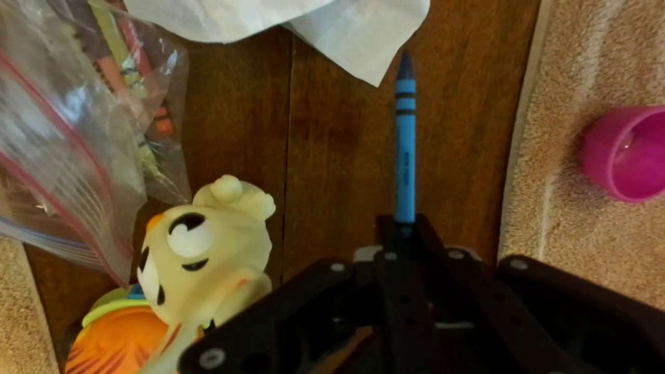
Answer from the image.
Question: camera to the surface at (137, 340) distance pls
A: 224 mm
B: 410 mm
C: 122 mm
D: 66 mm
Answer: A

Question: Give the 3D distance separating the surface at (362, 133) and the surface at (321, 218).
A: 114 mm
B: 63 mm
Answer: B

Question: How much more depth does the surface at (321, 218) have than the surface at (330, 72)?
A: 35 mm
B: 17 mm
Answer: A

